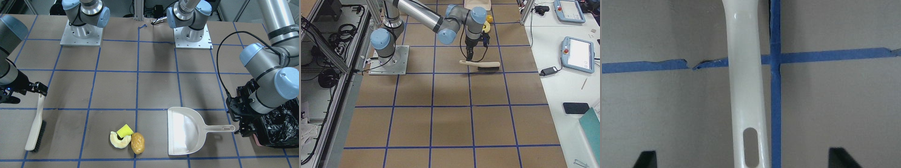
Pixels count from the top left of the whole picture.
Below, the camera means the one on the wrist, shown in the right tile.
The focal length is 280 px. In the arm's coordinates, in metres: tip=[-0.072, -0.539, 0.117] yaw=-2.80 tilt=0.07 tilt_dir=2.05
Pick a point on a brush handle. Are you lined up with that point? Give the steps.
Brush handle: pixel (744, 59)
Spot straight below the gripper: (737, 132)
Error right in the image ~ 0.005 m
Error up in the image ~ 0.048 m
Image right, in the arm's axes = (cos(yaw), sin(yaw)) = (cos(-2.80), sin(-2.80)) = (-0.942, -0.335)
Image up, in the arm's axes = (-sin(yaw), cos(yaw)) = (0.335, -0.942)
Move = error right * image right + error up * image up = 0.005 * (-0.942, -0.335) + 0.048 * (0.335, -0.942) = (0.011, -0.047) m
New position = tip + move = (-0.072, -0.539) + (0.011, -0.047) = (-0.061, -0.586) m
Length of the move = sqrt(0.011**2 + (-0.047)**2) = 0.048 m
Lined up (within 0.02 m)? 0.048 >= 0.02, so no
